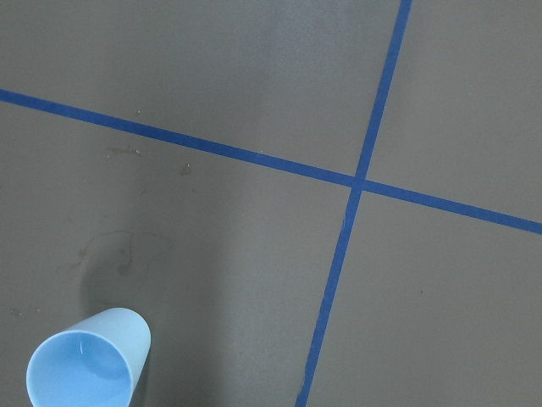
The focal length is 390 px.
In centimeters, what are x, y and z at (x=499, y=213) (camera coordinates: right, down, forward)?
(21.0, 1.0, 35.9)

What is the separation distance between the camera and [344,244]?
35.7cm

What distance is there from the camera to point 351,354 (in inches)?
14.35

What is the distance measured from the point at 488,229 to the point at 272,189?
0.202 metres

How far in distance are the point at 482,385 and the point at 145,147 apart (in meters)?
0.384

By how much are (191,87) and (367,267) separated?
22.6 centimetres

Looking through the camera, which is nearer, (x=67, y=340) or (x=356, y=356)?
(x=67, y=340)

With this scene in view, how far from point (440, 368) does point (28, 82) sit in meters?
0.457

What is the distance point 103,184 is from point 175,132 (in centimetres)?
7.9

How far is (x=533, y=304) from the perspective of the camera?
365 mm

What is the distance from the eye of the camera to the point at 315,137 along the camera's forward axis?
0.350 metres

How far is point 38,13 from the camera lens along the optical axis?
33.9 cm

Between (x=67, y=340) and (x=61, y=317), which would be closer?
(x=67, y=340)

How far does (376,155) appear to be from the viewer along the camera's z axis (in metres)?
0.352

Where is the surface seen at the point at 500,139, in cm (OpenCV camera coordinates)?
(20.7, -5.7, 35.3)

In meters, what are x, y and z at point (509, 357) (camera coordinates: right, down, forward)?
(0.225, 0.147, 0.368)

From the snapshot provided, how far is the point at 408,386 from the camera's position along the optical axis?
368 mm

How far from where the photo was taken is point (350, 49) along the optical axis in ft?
1.134

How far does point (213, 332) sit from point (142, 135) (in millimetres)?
190

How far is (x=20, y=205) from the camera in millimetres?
349
